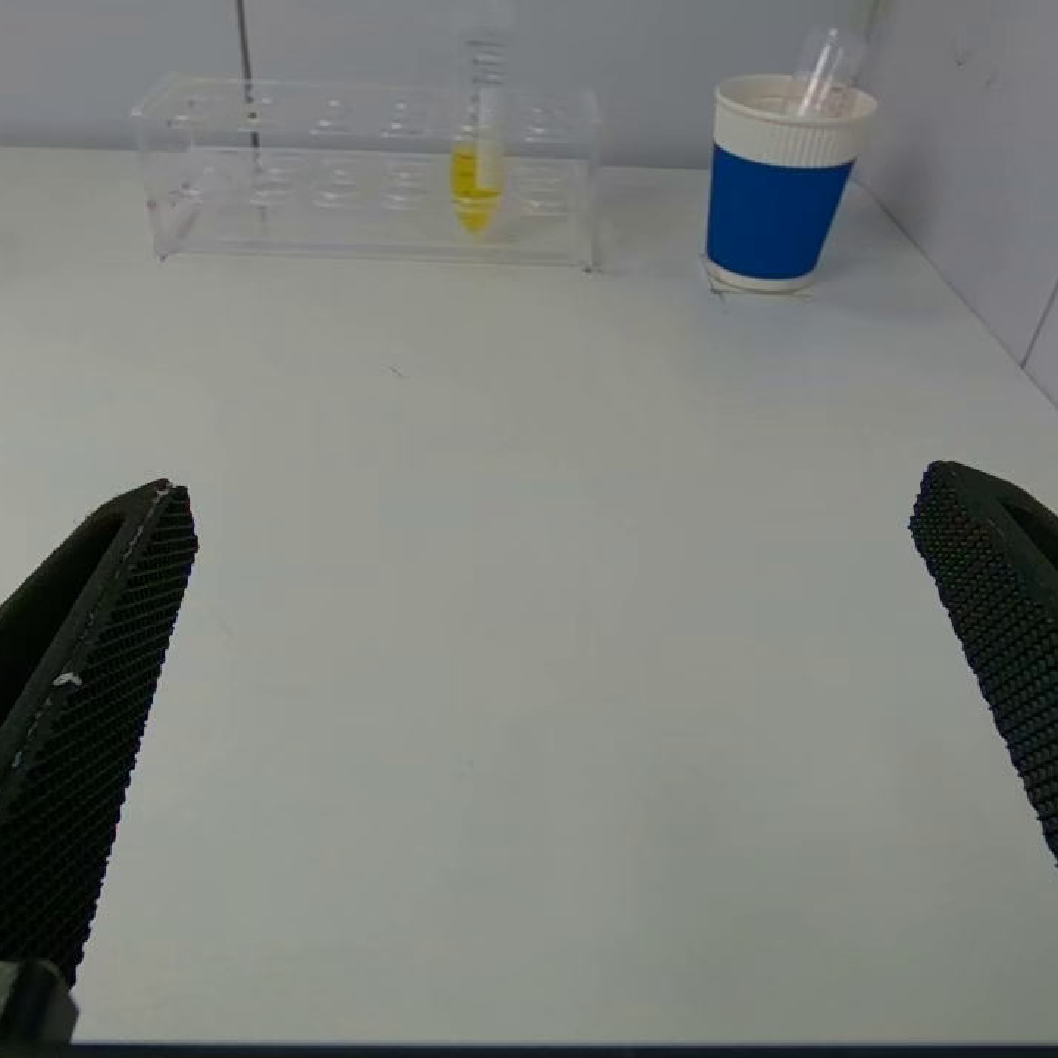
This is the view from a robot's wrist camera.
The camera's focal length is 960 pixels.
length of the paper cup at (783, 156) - 89mm
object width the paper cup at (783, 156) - 63mm
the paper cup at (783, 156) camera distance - 450mm
